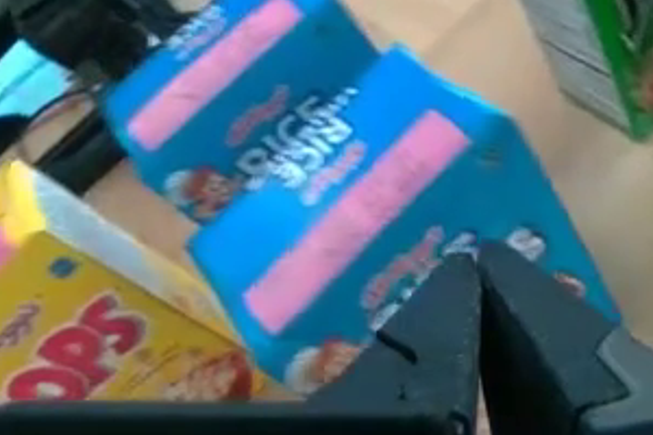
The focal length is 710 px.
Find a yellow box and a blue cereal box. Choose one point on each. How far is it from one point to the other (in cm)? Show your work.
Yellow box: pixel (18, 307), depth: about 20.1 cm
Blue cereal box: pixel (329, 244), depth: about 14.0 cm
Gap across the image: about 10.0 cm
Depth gap = 20.1 - 14.0 = 6.1 cm
Straight-line distance = sqrt(gap across the image^2 + depth gap^2) = sqrt(10.0^2 + 6.1^2) = 11.7 cm
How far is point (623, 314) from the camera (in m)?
0.23
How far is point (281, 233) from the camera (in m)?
0.14
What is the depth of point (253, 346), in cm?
13.6
